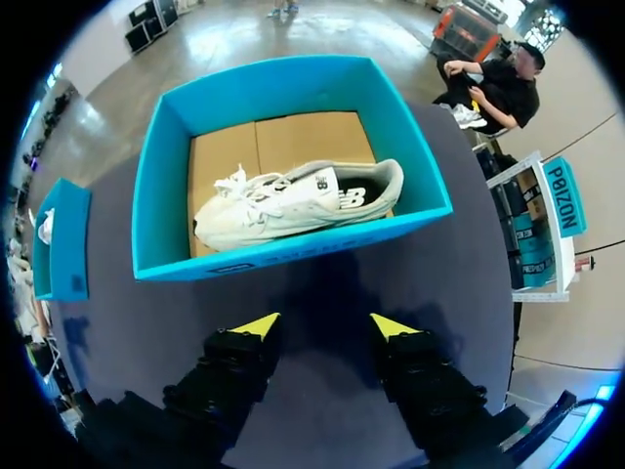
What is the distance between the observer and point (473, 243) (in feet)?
1.17

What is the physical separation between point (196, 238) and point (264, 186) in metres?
0.17

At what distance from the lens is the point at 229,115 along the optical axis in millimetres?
304

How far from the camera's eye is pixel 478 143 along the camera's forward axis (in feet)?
3.59

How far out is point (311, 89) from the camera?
297mm

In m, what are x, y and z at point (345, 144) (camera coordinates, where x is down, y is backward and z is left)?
(-0.179, -0.353, -0.035)

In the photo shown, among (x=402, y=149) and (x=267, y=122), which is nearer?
(x=402, y=149)

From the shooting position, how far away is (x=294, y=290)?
11.99 inches

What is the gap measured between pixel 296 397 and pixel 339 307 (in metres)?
0.18

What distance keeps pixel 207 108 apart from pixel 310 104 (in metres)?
0.20

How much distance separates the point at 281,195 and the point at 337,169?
0.264 feet

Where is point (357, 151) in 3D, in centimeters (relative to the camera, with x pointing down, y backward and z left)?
(-16.3, -35.3, -5.8)

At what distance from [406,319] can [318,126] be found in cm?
38.6

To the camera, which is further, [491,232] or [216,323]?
[491,232]

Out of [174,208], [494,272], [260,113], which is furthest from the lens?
[494,272]

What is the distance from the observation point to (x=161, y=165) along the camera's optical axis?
8.67 inches

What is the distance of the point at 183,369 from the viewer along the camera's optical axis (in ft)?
0.83

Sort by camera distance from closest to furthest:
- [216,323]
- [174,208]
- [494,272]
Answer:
[174,208], [216,323], [494,272]

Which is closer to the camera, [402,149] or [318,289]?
[402,149]

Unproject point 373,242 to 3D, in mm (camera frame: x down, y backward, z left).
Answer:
(4, -321, -75)

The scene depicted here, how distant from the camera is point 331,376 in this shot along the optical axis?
285 millimetres

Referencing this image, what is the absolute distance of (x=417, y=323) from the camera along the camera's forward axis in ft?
1.03

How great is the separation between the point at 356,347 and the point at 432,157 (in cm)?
29.8
